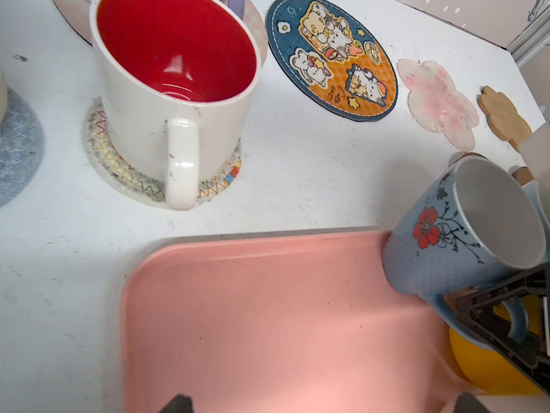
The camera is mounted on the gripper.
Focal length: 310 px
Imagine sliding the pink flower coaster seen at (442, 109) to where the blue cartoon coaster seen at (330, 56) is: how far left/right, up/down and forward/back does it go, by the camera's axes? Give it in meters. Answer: 0.163 m to the left, 0.031 m up, 0.074 m back
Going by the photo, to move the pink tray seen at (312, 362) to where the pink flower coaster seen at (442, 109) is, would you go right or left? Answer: right
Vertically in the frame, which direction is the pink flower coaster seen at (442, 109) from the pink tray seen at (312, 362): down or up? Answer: up
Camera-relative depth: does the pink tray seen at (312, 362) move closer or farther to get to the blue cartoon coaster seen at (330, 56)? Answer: farther
